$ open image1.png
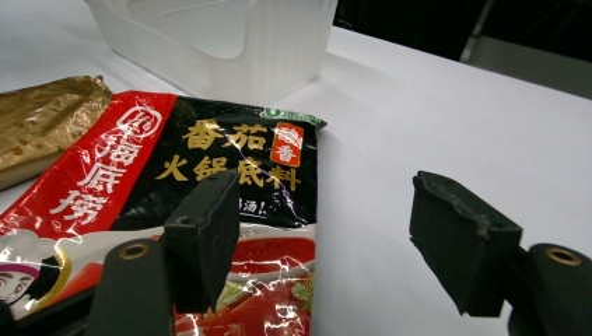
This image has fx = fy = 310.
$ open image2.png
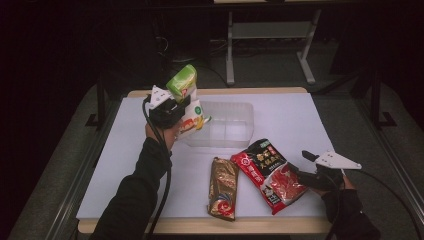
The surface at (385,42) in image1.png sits 16.0in from the camera.
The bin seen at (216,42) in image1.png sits 14.7in from the camera.
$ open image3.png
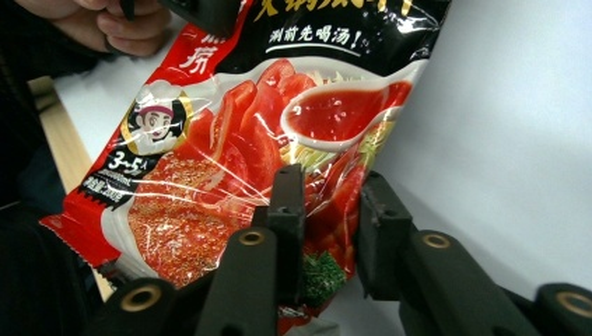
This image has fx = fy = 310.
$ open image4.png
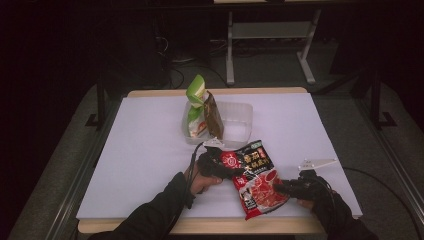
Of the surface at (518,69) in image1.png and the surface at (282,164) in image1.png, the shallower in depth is the surface at (282,164) in image1.png.
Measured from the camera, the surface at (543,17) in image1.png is 53.7in away.
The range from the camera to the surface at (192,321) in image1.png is 4.1in.
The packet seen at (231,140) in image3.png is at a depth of 5.1in.
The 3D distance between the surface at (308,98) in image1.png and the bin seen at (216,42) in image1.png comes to 6.5in.
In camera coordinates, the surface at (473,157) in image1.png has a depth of 9.3in.
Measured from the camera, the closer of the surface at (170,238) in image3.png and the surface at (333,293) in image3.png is the surface at (333,293) in image3.png.
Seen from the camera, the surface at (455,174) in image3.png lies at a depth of 4.7in.
